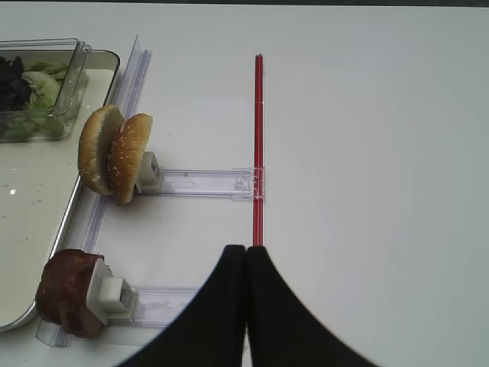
For alignment with the long cream-white metal-rimmed tray @ (38,245), is a left correction of the hand required?
Options: Yes | No
Yes
By how much should the gripper move forward to bring its tips level with the long cream-white metal-rimmed tray @ (38,245)?
Options: 41 cm | 22 cm
22 cm
